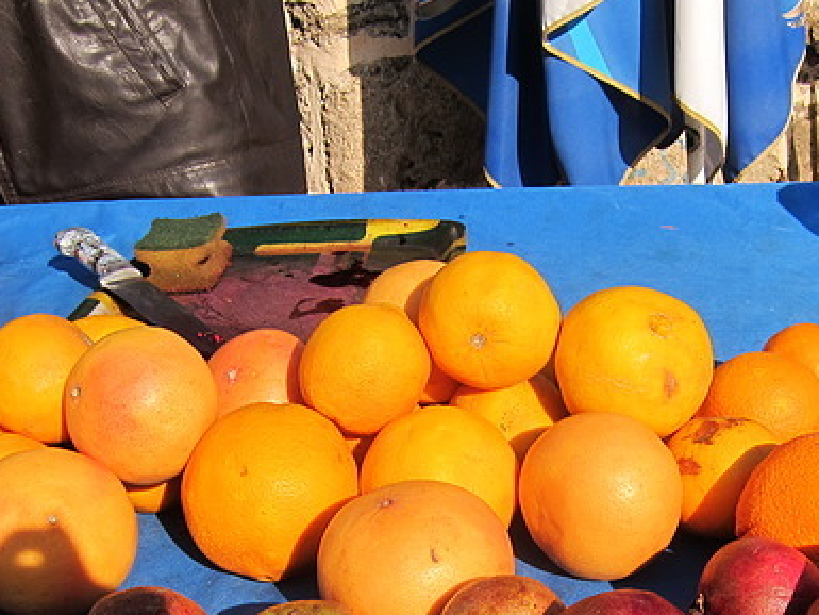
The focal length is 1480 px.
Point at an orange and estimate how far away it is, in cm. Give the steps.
Pixel: (409, 556)
Edges: (320, 592), (498, 520)
Apparent size = √((498 - 320)² + (592 - 520)²) = 192 px
Physical size ≈ 9.1 cm
Depth = focal length × physical size / apparent size = 1480 × 9.1 / 192 = 70.1 cm
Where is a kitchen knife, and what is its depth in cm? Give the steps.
Pixel: (135, 288)
Edges: (60, 233), (215, 347)
Apparent size = √((215 - 60)² + (347 - 233)²) = 192 px
Physical size ≈ 12.7 cm
Depth = focal length × physical size / apparent size = 1480 × 12.7 / 192 = 97.9 cm
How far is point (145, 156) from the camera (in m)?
1.490
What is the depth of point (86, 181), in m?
1.488
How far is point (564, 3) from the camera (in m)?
1.439
